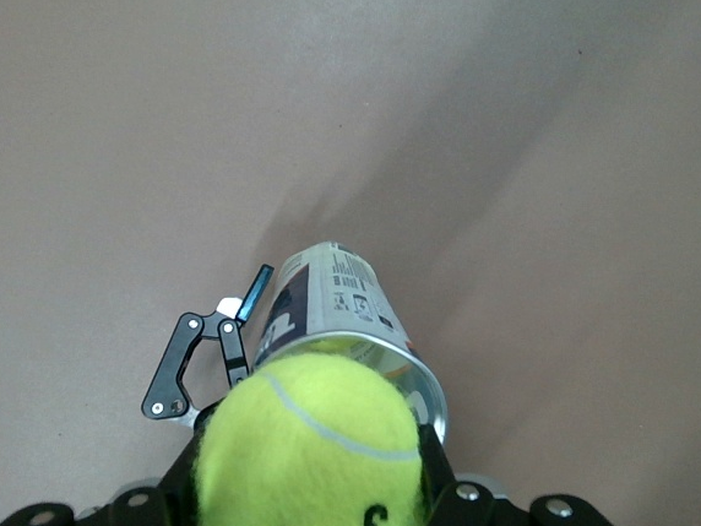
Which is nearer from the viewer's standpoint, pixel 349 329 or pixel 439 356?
pixel 349 329

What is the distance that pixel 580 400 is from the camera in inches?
15.88

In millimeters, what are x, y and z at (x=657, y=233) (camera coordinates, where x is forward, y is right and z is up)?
(376, 244, 23)

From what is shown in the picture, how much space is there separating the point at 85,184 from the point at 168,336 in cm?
12.7

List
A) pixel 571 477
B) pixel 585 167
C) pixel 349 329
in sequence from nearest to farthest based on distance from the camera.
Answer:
pixel 349 329, pixel 585 167, pixel 571 477

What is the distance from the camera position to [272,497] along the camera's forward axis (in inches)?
4.30

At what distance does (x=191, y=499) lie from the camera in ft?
0.409

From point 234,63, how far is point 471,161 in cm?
18.3

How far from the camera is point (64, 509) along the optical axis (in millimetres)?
107

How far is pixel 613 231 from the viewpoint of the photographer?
373 mm

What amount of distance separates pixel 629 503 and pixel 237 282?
407 mm

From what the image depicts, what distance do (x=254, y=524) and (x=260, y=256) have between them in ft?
0.867

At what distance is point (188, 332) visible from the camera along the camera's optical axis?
0.768 ft

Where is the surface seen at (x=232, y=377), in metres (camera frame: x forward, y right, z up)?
(0.233, -0.058, -0.056)

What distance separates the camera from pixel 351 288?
0.224 meters

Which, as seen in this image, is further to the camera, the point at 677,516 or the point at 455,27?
the point at 677,516

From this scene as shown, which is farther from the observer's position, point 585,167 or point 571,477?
point 571,477

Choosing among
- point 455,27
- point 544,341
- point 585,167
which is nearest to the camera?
point 455,27

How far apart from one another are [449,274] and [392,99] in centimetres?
13.7

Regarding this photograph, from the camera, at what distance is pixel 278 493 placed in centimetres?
11.0

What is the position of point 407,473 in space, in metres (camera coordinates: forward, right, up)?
(0.123, 0.015, -0.055)

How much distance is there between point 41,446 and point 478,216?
398 mm

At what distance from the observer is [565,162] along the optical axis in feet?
1.179
